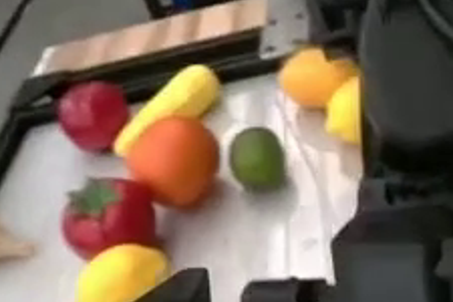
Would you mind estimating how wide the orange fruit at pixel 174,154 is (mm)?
It measures about 72 mm.

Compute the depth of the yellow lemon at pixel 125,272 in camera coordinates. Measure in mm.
Close to 456 mm.

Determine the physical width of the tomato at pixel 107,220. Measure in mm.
About 68 mm.

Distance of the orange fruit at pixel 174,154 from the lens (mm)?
Roughly 521 mm from the viewpoint.

